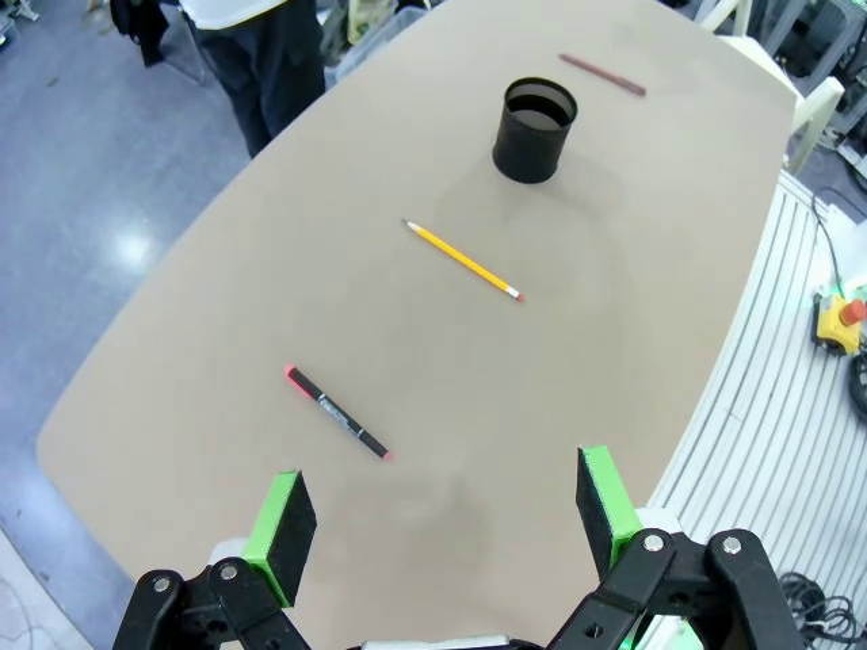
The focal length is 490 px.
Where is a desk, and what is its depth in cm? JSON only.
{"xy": [637, 310], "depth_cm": 52.1}
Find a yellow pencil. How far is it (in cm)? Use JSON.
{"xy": [463, 259], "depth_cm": 53.0}
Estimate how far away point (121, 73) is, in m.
1.89
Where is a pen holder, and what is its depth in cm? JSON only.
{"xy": [537, 132], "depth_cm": 47.9}
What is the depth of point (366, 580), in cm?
43.0
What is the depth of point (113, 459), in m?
0.46
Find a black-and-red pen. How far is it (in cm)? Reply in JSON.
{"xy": [337, 415], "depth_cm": 46.8}
